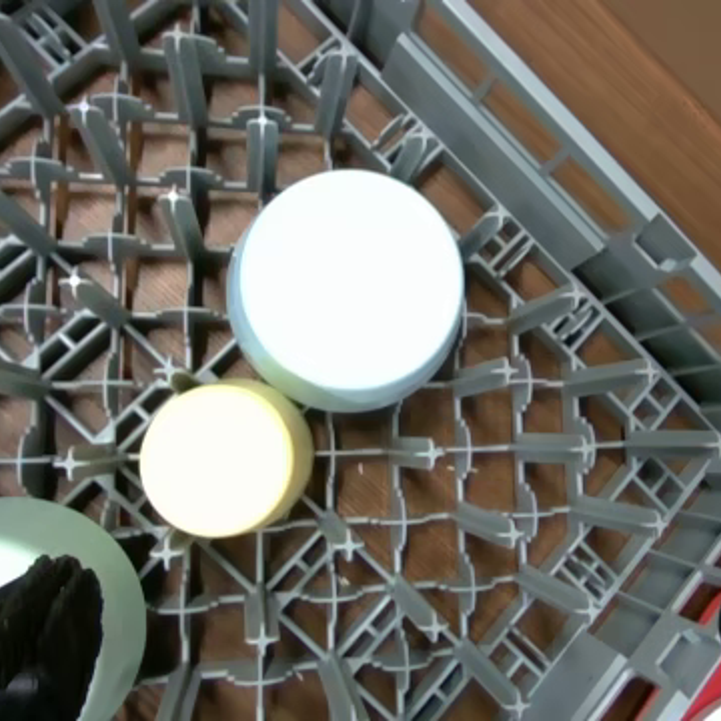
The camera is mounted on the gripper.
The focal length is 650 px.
Q1. If you counted objects on each side of the photo's vertical midline, which side's count, right or left, would include the yellow cup?
A1. Left

Q2. Would the horizontal pixel coordinate of the centre be larger than that of the yellow cup?
A2. Yes

